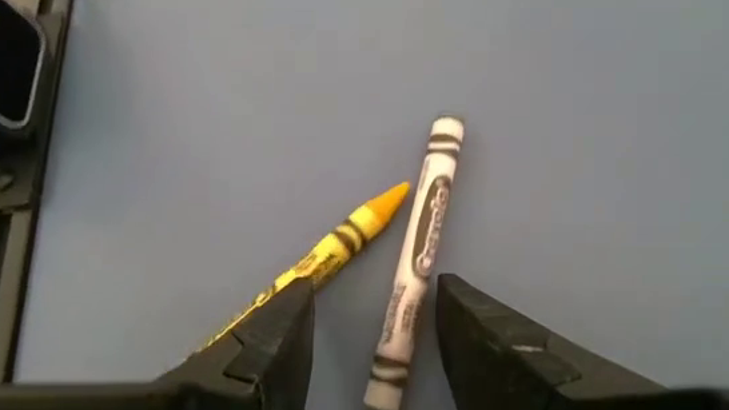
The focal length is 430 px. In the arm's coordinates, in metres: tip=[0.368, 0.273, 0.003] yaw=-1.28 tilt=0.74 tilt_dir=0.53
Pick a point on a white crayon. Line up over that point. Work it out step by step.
White crayon: at (389, 373)
Spot straight below the gripper: (378, 300)
Offset right in the image ≈ 0.003 m
Offset up in the image ≈ -0.018 m
Image right, in the arm's axes = (cos(yaw), sin(yaw)) = (cos(-1.28), sin(-1.28)) = (0.287, -0.958)
Image up, in the arm's axes = (-sin(yaw), cos(yaw)) = (0.958, 0.287)
Move = offset right × image right + offset up × image up = 0.003 × (0.287, -0.958) + (-0.018) × (0.958, 0.287) = (-0.016, -0.008) m
New position = tip + move = (0.368, 0.273) + (-0.016, -0.008) = (0.352, 0.265) m
Distance to move = √((-0.016)² + (-0.008)²) = 0.018 m
Lined up before the move (within 0.02 m)? 0.018 < 0.02, so yes
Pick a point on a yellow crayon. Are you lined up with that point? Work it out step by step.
Yellow crayon: at (339, 246)
Spot straight below the gripper: (378, 300)
Offset right in the image ≈ -0.008 m
Offset up in the image ≈ 0.014 m
Image right, in the arm's axes = (cos(yaw), sin(yaw)) = (cos(-1.28), sin(-1.28)) = (0.287, -0.958)
Image up, in the arm's axes = (-sin(yaw), cos(yaw)) = (0.958, 0.287)
Move = offset right × image right + offset up × image up = -0.008 × (0.287, -0.958) + 0.014 × (0.958, 0.287) = (0.011, 0.012) m
New position = tip + move = (0.368, 0.273) + (0.011, 0.012) = (0.379, 0.285) m
Distance to move = √(0.011² + 0.012²) = 0.016 m
Lined up (within 0.02 m)? 0.016 < 0.02, so yes
